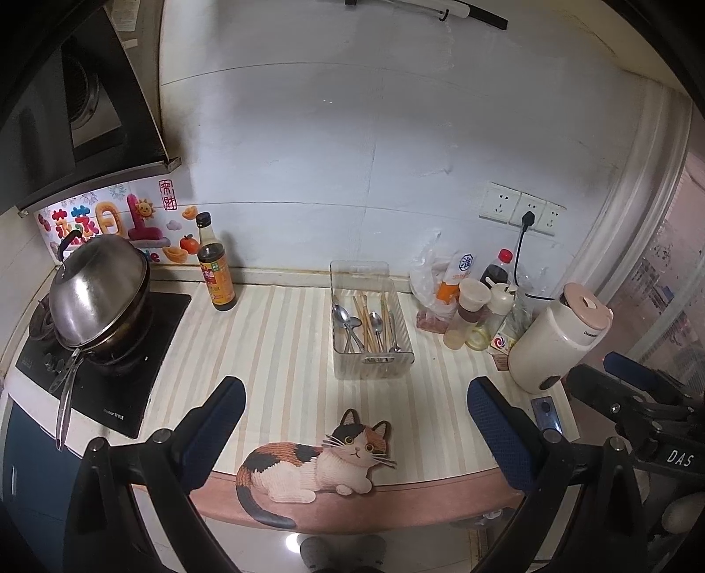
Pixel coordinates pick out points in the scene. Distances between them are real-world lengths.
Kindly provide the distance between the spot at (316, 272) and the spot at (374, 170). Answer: 29.5cm
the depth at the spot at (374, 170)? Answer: 49.5cm
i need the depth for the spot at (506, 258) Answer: 52.2cm
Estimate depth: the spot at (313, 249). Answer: 63.1cm
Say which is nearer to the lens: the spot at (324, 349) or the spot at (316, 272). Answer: the spot at (324, 349)
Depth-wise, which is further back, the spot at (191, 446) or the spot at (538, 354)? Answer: the spot at (538, 354)
